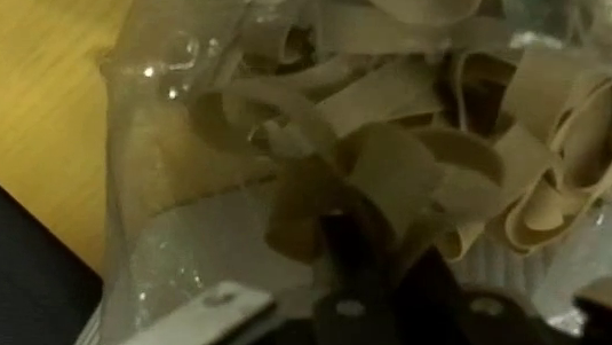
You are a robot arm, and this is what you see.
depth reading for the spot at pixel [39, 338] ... 515 millimeters.
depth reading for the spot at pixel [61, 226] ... 501 millimeters.
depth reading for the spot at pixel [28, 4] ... 413 millimeters.
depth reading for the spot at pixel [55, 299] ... 525 millimeters.
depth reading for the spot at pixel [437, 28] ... 169 millimeters.
